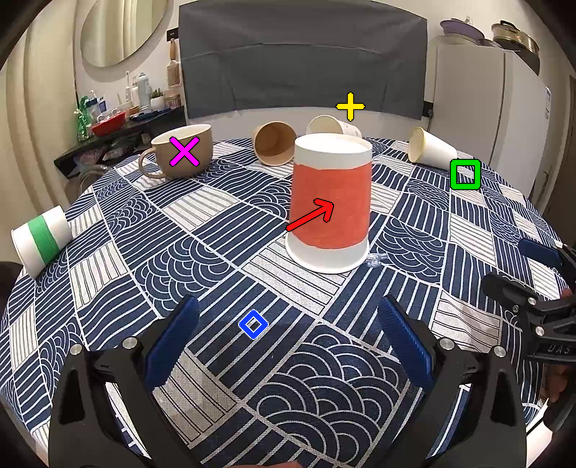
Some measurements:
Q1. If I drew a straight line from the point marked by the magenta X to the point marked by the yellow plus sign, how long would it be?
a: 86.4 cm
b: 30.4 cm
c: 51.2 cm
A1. a: 86.4 cm

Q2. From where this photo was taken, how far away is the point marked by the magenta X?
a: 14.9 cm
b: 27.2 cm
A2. b: 27.2 cm

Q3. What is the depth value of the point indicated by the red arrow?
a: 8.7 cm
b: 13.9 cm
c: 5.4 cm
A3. b: 13.9 cm

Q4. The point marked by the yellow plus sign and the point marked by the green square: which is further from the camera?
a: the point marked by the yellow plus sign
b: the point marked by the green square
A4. a: the point marked by the yellow plus sign

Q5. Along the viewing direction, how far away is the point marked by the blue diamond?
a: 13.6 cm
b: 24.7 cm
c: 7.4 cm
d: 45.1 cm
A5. a: 13.6 cm

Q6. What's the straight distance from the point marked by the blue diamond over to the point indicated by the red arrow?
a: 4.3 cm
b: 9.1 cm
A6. b: 9.1 cm

